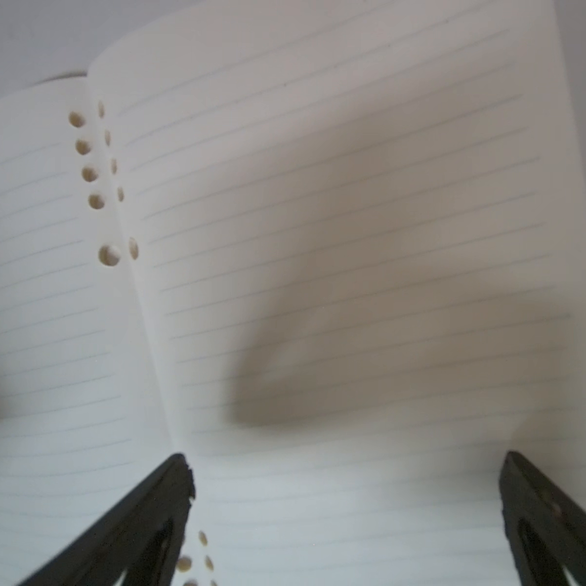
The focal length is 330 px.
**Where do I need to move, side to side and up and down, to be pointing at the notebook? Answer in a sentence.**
You point straight at the notebook after moving 3.2 centimetres left and 4.8 centimetres up.

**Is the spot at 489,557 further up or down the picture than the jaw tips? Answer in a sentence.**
In the picture, the spot at 489,557 appears further down.

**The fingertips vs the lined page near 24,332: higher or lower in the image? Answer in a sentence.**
In the image, the fingertips appear lower than the lined page near 24,332.

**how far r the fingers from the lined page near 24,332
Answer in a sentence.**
The lined page near 24,332 is located 14.5 centimetres from the end effector's fingertips.

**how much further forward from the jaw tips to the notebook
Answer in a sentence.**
Looking down the gripper's axis, the fingertips are behind the notebook by 4.6 centimetres.

